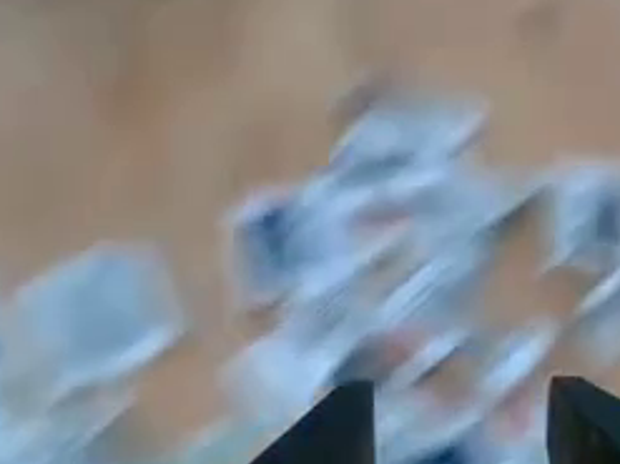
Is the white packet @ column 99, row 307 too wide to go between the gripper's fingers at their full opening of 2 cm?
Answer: Yep.
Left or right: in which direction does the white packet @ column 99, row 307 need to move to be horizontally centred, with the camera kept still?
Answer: right
